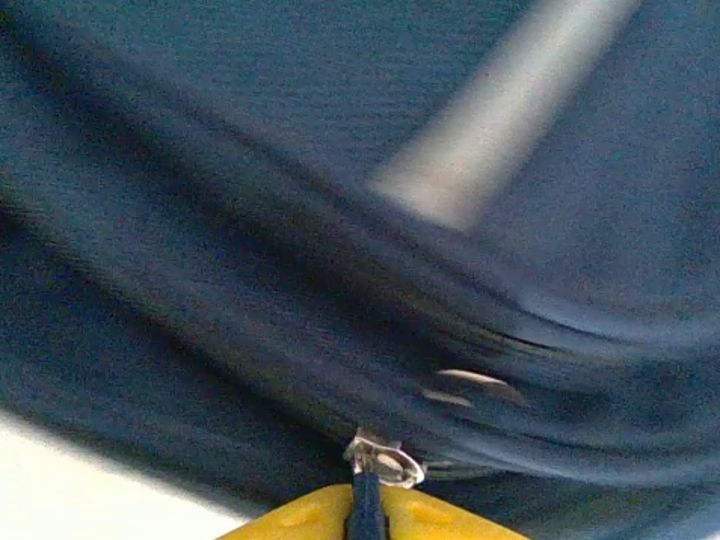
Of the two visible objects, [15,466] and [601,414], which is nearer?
[601,414]

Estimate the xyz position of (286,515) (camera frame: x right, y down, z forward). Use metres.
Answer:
(-0.010, 0.034, 0.079)

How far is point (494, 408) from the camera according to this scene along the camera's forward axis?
92 mm

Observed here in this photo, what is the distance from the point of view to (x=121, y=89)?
0.089 m

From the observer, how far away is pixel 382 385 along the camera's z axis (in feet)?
0.300

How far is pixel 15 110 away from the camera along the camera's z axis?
9.1 cm

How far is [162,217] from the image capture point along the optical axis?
0.304 ft

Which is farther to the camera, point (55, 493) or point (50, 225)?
point (55, 493)

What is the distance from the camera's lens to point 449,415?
0.091 meters

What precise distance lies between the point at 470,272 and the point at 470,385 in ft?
0.065

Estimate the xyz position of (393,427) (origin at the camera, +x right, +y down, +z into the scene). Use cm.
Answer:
(0.5, 2.5, 9.3)

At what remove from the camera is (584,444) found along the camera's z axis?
94mm

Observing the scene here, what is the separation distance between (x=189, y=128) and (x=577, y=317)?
0.208ft

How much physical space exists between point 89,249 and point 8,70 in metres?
0.030

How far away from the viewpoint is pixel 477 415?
0.301ft

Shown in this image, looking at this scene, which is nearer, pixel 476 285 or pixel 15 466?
pixel 476 285

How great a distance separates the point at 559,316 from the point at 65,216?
0.247 feet

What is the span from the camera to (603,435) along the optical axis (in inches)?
3.71

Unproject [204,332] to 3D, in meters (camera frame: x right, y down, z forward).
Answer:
(-0.025, 0.010, 0.094)
